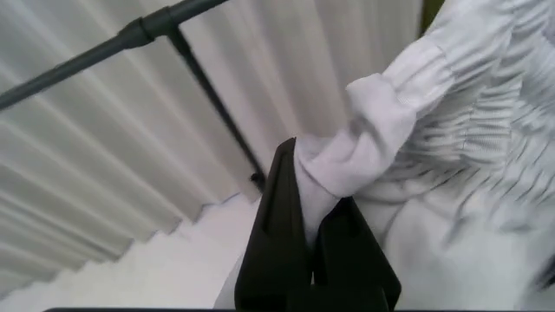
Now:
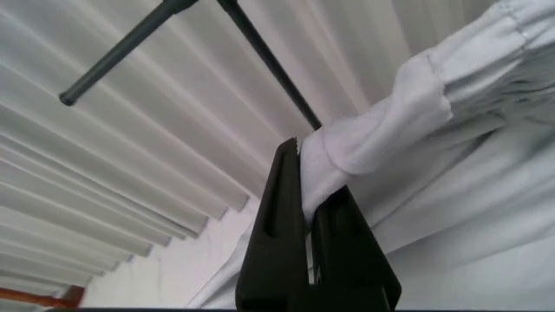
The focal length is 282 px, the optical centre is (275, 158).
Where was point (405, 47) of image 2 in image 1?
[339, 94]
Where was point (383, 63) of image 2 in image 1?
[320, 105]
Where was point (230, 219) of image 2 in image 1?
[157, 243]
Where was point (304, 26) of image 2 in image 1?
[252, 63]
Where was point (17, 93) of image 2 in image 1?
out of view
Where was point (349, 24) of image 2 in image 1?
[292, 68]
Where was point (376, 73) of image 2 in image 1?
[313, 113]
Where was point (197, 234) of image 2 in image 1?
[117, 257]
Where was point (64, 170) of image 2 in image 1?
out of view
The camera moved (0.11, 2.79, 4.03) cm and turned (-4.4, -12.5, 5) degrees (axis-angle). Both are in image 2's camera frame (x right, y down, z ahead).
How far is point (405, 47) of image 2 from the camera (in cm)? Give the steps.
Match in image 1: (339, 94)
Lens distortion: small
With the camera's turn undone = (339, 94) rotated by (4.4, 12.5, -5) degrees = (403, 56)
Shift in y = 56 - 47 = 9 px, too small to triangulate
Depth by eye ≈ 111.2 cm
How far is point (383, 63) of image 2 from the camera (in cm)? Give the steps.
Match in image 1: (320, 105)
Lens distortion: small
With the camera's turn undone = (320, 105) rotated by (4.4, 12.5, -5) degrees = (382, 71)
Shift in y = 71 - 63 = 8 px, too small to triangulate
Depth by eye ≈ 119.1 cm
